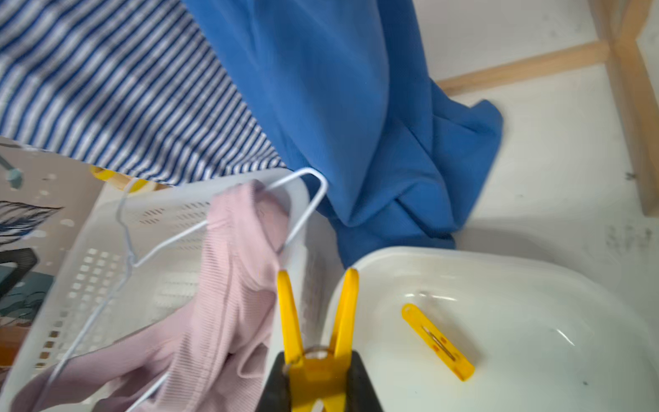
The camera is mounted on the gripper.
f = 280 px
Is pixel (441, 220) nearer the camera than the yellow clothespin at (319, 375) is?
no
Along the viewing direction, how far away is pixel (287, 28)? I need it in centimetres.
11.3 cm
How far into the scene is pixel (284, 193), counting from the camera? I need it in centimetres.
21.2 cm
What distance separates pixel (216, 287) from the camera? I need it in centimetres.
18.1 cm
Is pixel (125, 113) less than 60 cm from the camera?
yes
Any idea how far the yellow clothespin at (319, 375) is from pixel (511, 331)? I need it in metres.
0.178 m
